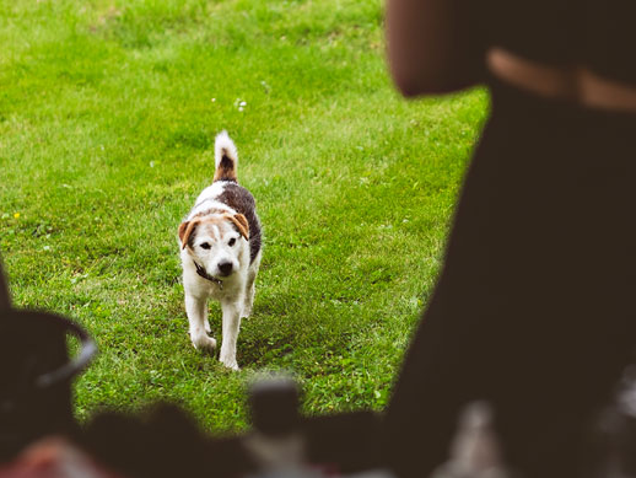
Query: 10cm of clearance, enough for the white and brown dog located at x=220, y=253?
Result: Nope.
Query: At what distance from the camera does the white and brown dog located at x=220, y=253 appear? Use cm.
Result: 463.4
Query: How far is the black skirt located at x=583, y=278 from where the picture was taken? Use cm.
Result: 211.1
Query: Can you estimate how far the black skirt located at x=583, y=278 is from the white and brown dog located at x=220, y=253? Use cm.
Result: 268.1
